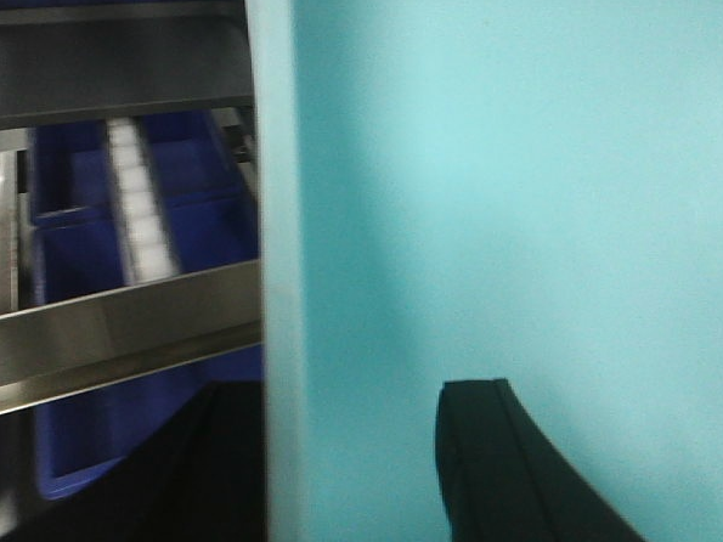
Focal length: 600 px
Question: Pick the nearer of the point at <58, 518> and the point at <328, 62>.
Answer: the point at <58, 518>

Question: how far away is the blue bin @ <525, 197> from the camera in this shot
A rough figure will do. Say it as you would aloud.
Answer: nineteen centimetres

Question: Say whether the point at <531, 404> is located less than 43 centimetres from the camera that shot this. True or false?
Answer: true

